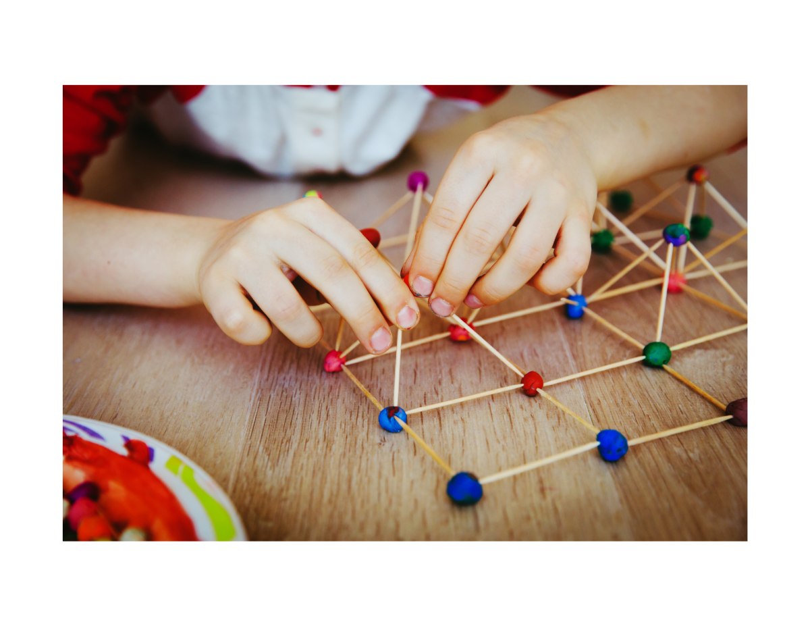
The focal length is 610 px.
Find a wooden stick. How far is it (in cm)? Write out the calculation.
Position in the image: (539, 462)
Edge pixels: (479, 481), (598, 443)
Size in the image = sqrt((598 - 479)^2 + (481 - 443)^2) = 125 px
Physical size ≈ 5.2 cm
Distance from the camera = focal length * physical size / size in the image = 610 * 5.2 / 125 = 25.4 cm
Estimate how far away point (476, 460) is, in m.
0.264
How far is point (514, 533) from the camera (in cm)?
24.1
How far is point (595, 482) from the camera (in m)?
0.255
